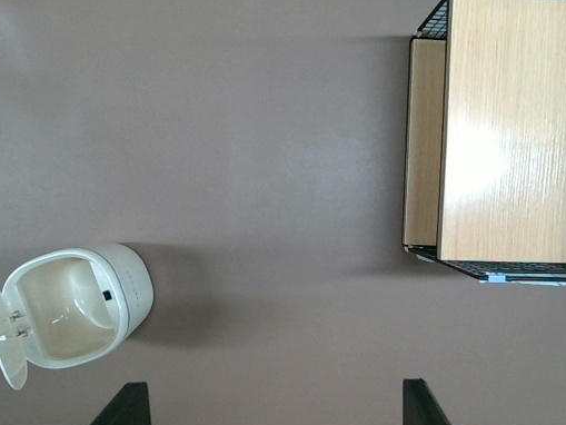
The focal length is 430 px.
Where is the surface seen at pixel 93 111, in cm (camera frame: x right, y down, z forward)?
(-25.7, -13.6, 60.1)

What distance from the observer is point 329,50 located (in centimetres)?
59.3

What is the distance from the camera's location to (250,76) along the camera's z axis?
23.48 inches

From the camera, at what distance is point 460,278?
2.003ft

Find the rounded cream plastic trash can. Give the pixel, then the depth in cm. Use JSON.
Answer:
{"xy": [73, 312], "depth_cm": 58.6}

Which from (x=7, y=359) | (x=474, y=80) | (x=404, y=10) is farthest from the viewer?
(x=404, y=10)

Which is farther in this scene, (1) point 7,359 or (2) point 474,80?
(2) point 474,80

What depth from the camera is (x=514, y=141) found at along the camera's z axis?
1.488 ft

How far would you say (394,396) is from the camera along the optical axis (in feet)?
2.038

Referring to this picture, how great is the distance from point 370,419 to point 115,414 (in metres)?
0.595

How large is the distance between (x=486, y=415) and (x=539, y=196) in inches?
14.49

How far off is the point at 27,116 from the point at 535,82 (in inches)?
25.11

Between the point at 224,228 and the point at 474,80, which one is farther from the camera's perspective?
the point at 224,228

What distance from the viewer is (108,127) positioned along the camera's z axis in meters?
0.602

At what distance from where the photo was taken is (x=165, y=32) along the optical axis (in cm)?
59.4

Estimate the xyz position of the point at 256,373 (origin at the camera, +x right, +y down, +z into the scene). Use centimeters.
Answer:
(-3.9, 23.6, 62.1)

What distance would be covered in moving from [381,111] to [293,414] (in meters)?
0.459

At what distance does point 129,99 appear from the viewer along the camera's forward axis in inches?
23.61
